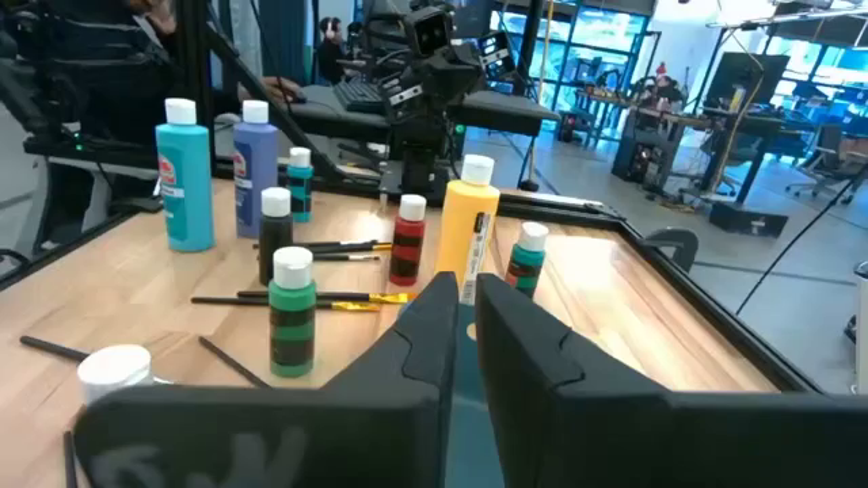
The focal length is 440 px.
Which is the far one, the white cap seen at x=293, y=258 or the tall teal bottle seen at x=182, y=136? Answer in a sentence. Comparing the tall teal bottle seen at x=182, y=136 and the white cap seen at x=293, y=258, the more distant object is the tall teal bottle.
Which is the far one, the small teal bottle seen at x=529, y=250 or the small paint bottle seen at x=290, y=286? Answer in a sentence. Comparing the small paint bottle seen at x=290, y=286 and the small teal bottle seen at x=529, y=250, the more distant object is the small teal bottle.
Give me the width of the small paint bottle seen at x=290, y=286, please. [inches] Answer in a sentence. The width across the small paint bottle seen at x=290, y=286 works out to 1.2 inches.
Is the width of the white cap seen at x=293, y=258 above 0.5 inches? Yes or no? Yes
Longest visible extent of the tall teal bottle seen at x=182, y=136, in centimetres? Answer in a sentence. In the real world, the longest dimension of the tall teal bottle seen at x=182, y=136 is about 16.1 centimetres.
